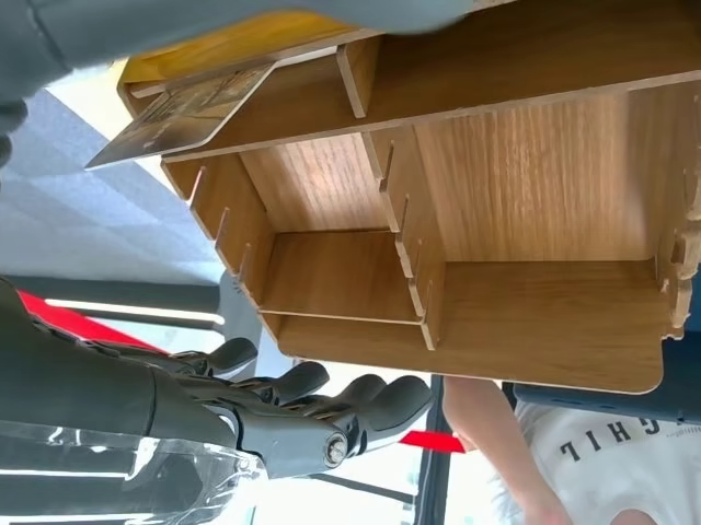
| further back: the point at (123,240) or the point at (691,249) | the point at (123,240) |
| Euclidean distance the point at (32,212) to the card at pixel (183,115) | 3115 mm |
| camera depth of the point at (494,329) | 231 mm |
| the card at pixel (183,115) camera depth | 145 mm |
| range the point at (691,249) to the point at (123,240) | 3102 mm |
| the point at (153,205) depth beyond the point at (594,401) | 1957 mm |
